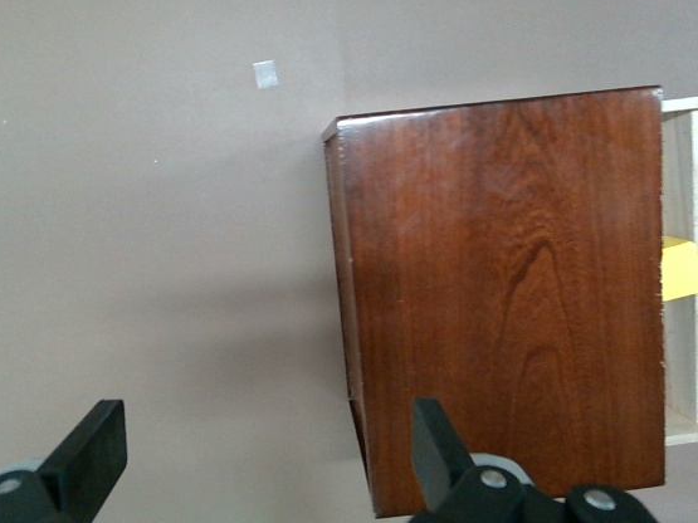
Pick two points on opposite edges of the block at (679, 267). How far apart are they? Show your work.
Actual span ≈ 5.5 cm
Edges: (679, 238), (679, 298)
Span in the image = 298 - 238 = 60 px
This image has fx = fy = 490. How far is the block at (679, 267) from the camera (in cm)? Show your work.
Depth = focal length * actual span / span in the image = 490 * 5.5 / 60 = 44.9 cm
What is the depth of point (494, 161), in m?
0.381
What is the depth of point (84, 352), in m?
0.609
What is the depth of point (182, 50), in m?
0.564
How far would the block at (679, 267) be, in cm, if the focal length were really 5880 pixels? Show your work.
Depth = focal length * actual span / span in the image = 5880 * 5.5 / 60 = 539.0 cm
